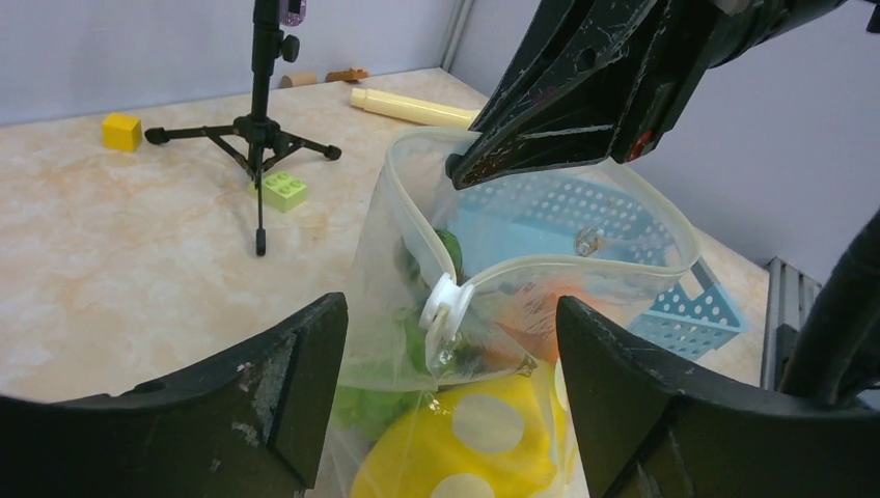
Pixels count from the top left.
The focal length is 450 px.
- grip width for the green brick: 41 mm
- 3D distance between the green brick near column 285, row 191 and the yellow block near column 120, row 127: 167 mm
